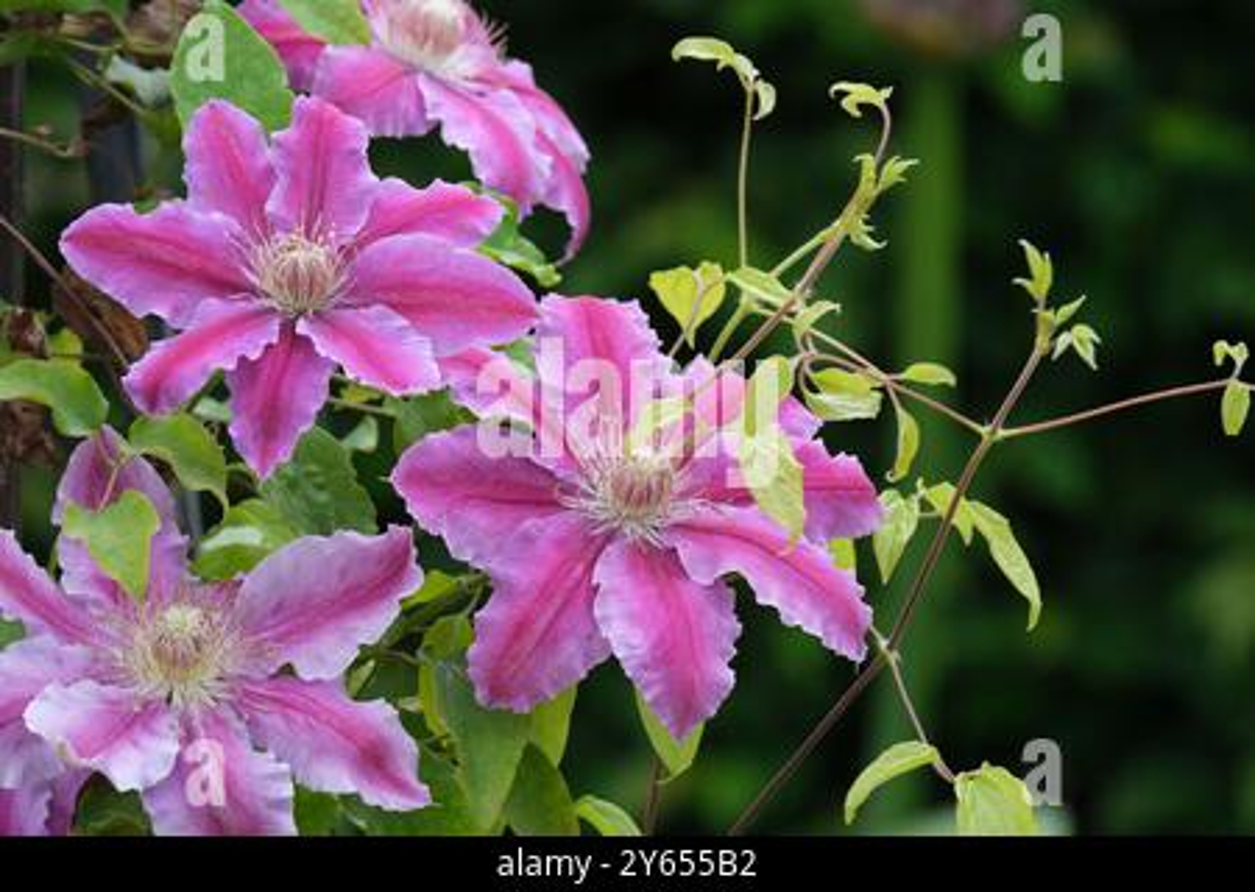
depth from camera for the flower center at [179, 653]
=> roughly 4.0 ft
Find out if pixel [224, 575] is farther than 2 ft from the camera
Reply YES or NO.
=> YES
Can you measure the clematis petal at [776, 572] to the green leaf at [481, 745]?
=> roughly 0.3 ft
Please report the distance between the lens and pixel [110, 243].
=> roughly 4.1 ft
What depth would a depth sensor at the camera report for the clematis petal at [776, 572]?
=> roughly 4.1 ft
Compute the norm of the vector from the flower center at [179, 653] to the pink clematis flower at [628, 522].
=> roughly 0.5 ft
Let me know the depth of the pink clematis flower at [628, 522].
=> roughly 4.2 ft
